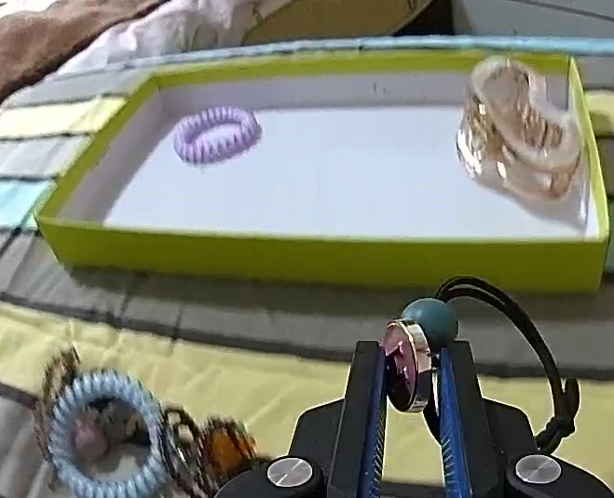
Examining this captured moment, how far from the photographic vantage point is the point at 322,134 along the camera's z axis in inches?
13.27

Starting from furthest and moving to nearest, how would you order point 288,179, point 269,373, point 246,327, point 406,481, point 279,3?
point 279,3, point 288,179, point 246,327, point 269,373, point 406,481

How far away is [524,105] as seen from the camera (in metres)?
0.261

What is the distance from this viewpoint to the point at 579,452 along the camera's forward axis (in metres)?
0.173

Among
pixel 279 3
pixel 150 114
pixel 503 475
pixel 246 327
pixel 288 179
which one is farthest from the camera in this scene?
pixel 279 3

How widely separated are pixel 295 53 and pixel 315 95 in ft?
0.291

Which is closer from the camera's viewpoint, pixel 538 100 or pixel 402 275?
pixel 402 275

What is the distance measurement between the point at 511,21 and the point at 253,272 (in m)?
0.967

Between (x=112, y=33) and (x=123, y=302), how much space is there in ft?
1.833

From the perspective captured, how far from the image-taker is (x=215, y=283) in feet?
0.892

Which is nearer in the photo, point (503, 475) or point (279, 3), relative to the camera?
point (503, 475)

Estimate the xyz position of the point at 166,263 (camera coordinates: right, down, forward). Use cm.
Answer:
(-6.9, 0.8, 27.4)

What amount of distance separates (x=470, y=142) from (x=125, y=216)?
7.74 inches

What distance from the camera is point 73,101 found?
0.463 metres

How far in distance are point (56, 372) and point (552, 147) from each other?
0.244 metres

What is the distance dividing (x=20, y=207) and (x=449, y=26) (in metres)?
1.037

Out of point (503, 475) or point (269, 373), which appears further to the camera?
point (269, 373)

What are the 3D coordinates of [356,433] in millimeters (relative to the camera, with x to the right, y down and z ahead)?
(7, 30, 90)

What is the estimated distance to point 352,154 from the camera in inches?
12.47

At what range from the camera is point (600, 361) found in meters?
0.195

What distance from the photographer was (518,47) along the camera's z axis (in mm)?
371

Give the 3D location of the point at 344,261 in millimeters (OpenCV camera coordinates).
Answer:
(15, 5, 237)

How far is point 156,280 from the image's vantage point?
0.923ft
